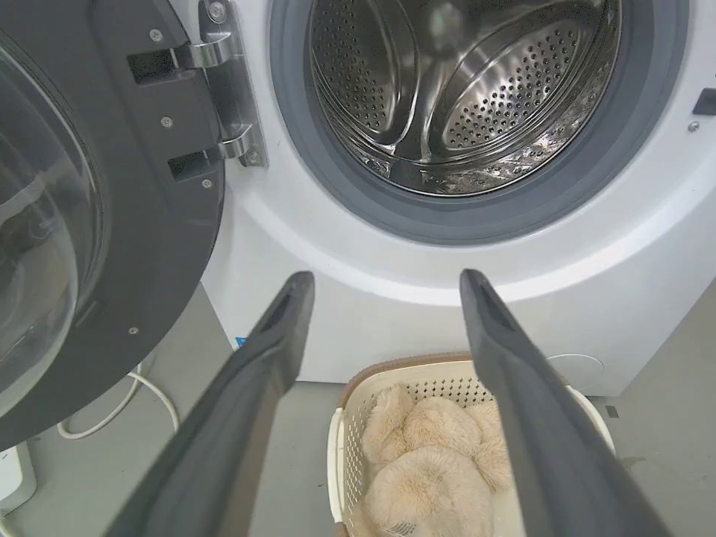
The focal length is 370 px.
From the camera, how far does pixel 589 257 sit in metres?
0.381

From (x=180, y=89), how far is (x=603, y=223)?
0.405m

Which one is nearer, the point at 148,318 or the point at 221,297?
the point at 148,318

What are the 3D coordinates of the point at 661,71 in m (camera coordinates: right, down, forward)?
(0.241, -0.158, 0.253)

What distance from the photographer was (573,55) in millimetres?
540

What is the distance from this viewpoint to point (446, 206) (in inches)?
17.23

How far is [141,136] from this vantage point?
27.2cm

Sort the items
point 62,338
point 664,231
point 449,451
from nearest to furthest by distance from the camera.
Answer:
point 62,338 < point 664,231 < point 449,451

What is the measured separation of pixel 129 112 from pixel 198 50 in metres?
0.068

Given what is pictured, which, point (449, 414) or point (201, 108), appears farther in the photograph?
point (449, 414)

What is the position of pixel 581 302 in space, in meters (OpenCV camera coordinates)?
(0.266, 0.041, 0.408)

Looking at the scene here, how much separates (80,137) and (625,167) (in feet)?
1.460

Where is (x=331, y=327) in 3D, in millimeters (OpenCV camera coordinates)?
(-37, 81, 503)

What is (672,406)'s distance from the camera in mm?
545

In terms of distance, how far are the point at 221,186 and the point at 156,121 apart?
73mm

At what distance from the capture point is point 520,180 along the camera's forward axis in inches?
16.32

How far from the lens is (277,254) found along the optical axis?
0.423 meters

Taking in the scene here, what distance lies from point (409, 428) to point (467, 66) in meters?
0.579

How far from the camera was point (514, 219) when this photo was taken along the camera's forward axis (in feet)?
1.209

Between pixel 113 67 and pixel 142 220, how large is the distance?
0.365 ft

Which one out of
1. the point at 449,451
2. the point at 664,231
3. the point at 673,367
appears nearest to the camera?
the point at 664,231

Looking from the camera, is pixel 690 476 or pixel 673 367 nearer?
pixel 690 476

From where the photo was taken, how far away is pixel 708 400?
543 millimetres
